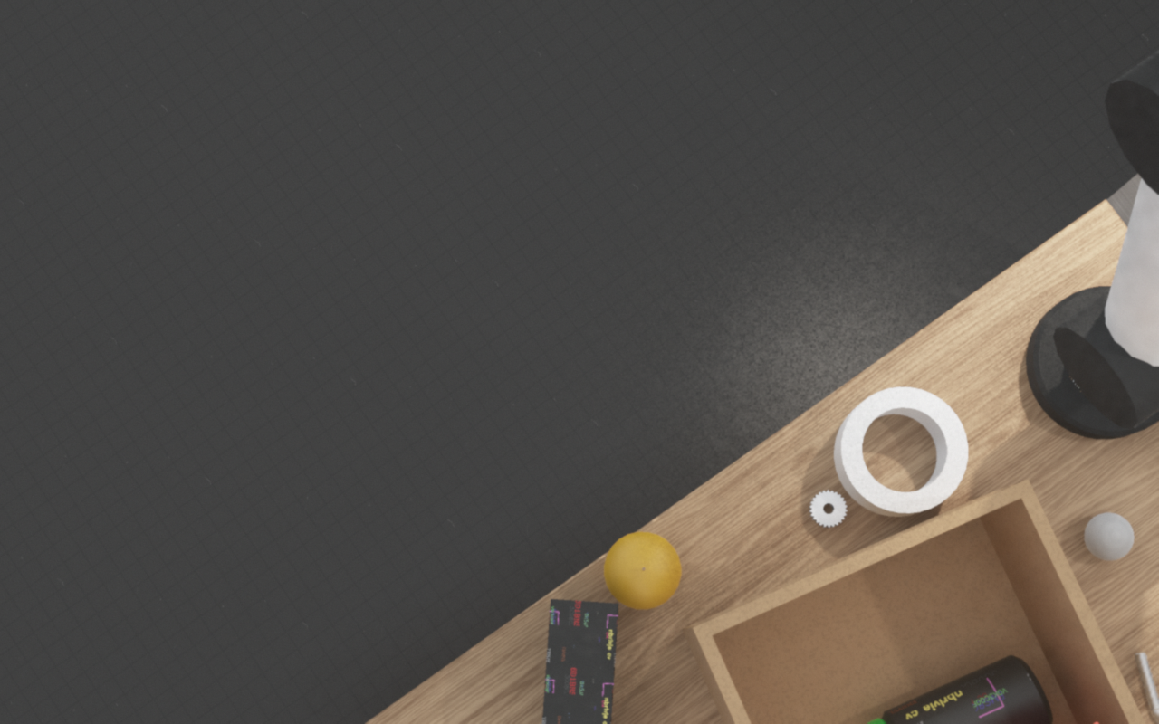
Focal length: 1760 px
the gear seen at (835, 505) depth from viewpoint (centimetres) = 159
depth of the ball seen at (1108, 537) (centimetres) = 156
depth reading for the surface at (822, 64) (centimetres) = 238
